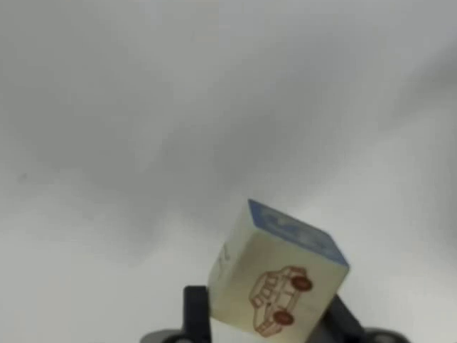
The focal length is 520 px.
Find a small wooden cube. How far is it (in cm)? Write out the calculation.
Location: (280, 269)
Edge pixels: (220, 252), (329, 303)
Size in pixels = √((329 - 220)² + (303 - 252)²) = 120 px
True size ≈ 3.6 cm
Distance from the camera = focal length × true size / size in pixels = 520 × 3.6 / 120 = 15.6 cm
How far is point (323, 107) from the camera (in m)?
0.174
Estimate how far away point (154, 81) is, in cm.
17.8
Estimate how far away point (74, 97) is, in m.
0.184
